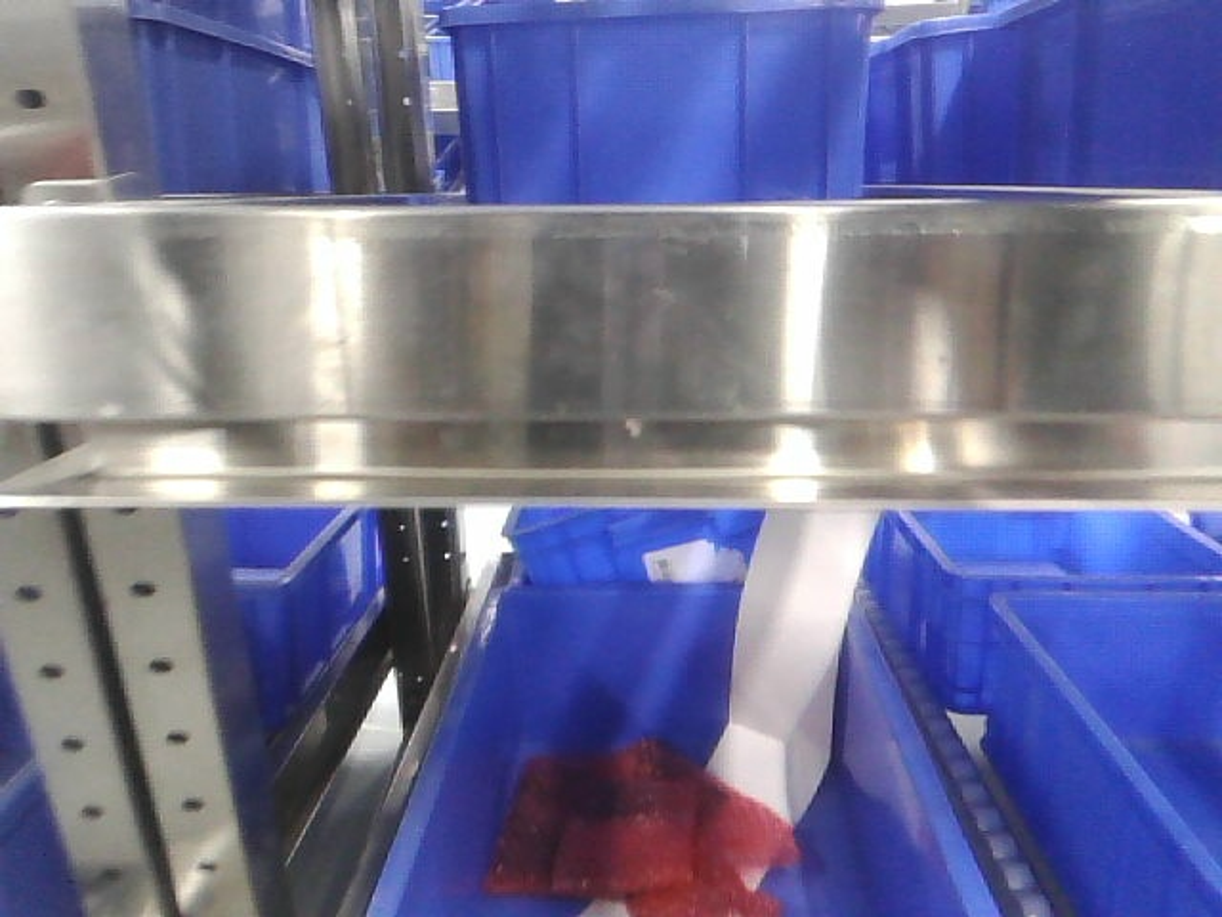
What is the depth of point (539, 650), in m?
0.943
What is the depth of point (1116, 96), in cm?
65.8
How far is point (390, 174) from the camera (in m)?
1.089
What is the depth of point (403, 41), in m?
1.034
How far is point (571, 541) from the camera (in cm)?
96.0
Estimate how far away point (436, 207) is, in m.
0.300
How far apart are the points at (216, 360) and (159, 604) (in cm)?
25.7
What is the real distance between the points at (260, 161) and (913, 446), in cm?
83.7
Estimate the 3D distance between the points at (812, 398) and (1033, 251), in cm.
8.2
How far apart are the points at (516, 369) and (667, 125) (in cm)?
53.0
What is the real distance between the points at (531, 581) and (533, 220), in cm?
71.5
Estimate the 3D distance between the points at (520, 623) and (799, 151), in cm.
51.1
